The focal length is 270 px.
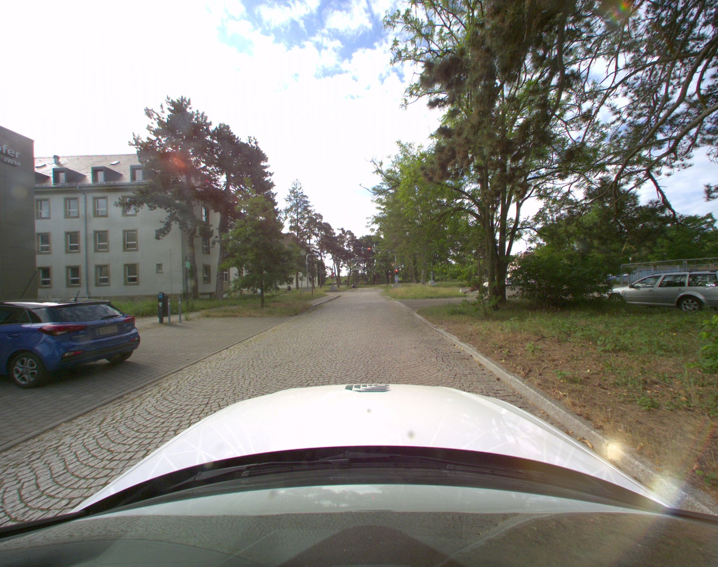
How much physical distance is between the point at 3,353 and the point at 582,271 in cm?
1430

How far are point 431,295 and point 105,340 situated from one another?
2199 cm

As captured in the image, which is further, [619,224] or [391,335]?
[619,224]

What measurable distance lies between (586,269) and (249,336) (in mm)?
11286

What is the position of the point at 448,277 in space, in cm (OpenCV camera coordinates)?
(327, -21, 983)

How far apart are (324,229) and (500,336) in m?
57.8

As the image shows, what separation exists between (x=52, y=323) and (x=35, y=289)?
16769mm

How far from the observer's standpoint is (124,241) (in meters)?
28.0

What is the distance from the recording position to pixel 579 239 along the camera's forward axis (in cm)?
888

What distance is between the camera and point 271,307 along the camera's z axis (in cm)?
1781

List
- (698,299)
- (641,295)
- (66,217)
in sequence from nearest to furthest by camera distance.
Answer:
(698,299) → (641,295) → (66,217)

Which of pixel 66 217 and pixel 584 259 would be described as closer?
pixel 584 259

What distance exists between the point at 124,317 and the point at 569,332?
9.58 metres

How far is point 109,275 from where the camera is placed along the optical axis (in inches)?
1099

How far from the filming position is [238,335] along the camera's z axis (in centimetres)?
924

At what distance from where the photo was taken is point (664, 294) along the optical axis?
374 inches

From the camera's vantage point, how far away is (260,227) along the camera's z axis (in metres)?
16.8

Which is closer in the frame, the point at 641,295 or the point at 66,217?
the point at 641,295

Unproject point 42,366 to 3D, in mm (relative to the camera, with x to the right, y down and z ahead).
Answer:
(-5440, 1405, 4761)

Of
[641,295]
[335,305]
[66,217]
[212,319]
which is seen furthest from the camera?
[66,217]

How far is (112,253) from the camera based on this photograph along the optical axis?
91.6 ft

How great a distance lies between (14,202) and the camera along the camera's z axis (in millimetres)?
14883

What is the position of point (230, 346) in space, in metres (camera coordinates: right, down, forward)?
(-3.65, 1.76, 7.81)
